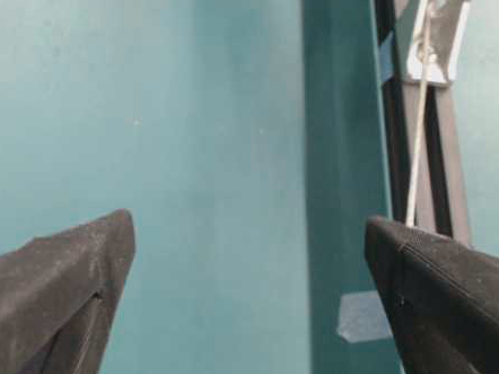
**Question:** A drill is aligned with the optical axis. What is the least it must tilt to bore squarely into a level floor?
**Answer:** 29 degrees

